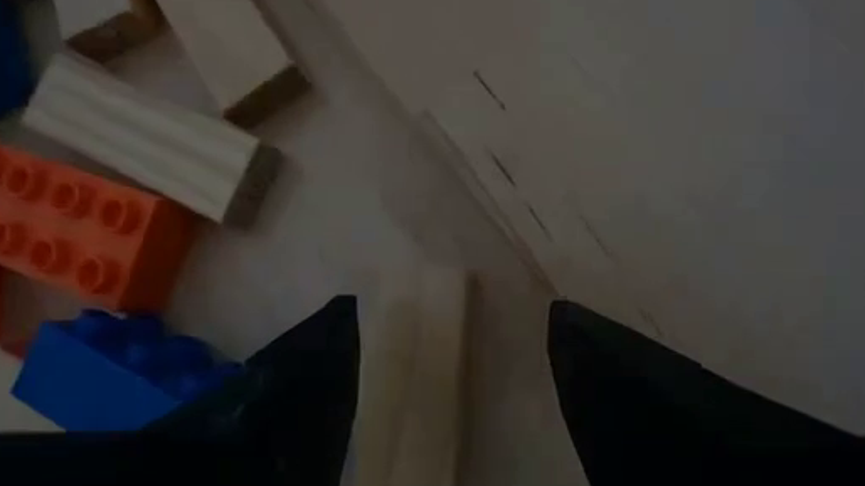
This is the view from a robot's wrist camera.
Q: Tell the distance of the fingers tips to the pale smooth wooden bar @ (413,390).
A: around 0.038 metres
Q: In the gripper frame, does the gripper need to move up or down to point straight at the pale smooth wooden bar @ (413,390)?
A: down
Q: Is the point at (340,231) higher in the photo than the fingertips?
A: yes
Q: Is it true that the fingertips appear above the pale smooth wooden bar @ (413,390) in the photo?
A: yes
